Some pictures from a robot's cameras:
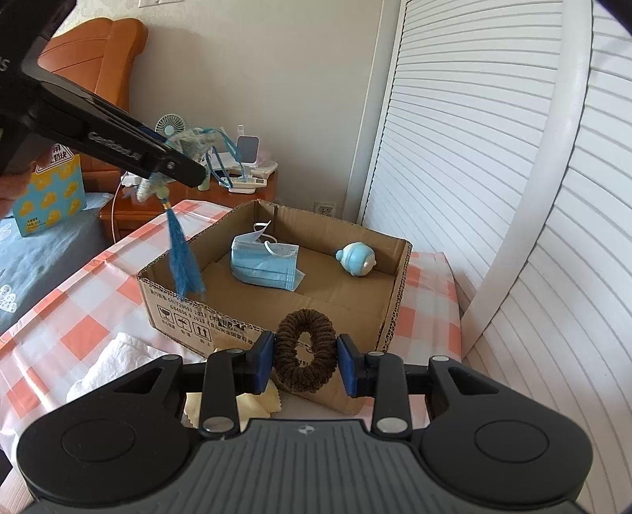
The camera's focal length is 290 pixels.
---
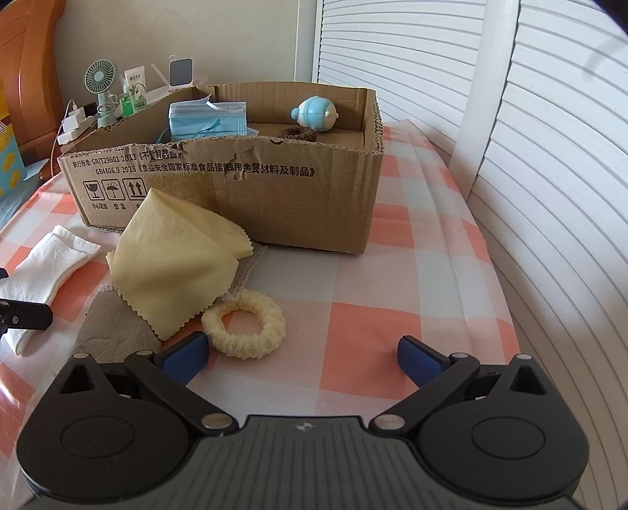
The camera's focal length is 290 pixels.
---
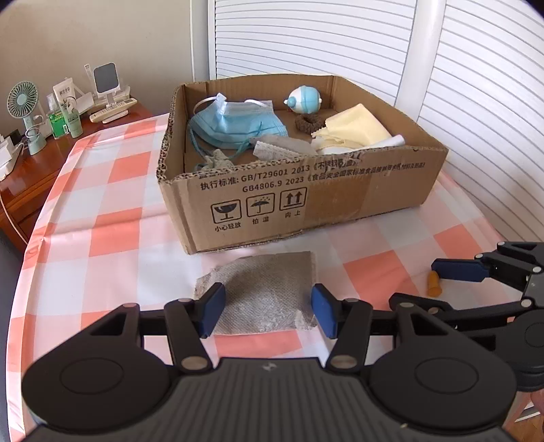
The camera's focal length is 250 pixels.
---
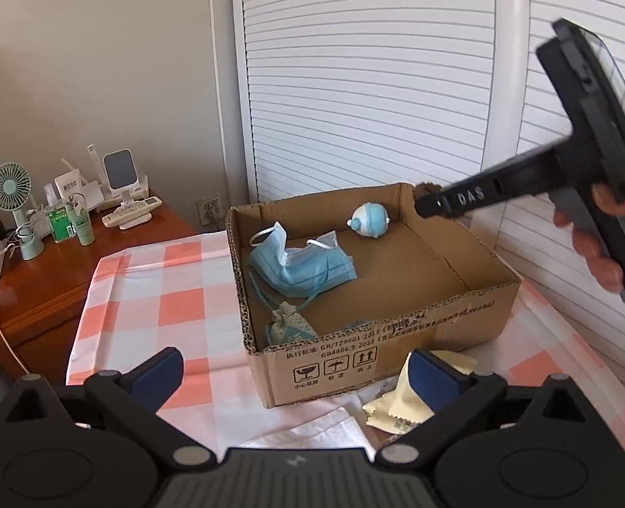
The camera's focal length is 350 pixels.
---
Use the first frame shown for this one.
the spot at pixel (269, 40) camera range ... 75.3 cm
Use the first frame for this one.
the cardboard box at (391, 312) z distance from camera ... 27.7 cm
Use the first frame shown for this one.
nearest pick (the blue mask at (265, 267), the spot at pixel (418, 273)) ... the blue mask at (265, 267)
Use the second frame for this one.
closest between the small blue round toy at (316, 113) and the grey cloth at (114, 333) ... the grey cloth
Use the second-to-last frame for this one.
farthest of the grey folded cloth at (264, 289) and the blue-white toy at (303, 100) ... the blue-white toy
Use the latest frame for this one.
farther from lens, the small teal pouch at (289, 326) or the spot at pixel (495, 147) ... the spot at pixel (495, 147)
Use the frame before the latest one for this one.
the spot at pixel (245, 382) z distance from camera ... 5.2 cm
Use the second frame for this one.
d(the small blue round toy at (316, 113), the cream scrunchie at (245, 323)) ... 26.5 cm
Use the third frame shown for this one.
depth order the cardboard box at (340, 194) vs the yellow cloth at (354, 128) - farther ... the yellow cloth
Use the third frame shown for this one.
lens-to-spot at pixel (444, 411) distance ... 3.5 cm
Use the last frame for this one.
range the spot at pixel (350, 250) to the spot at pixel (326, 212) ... 6.4 cm
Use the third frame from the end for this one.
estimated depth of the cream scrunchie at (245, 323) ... 16.1 cm
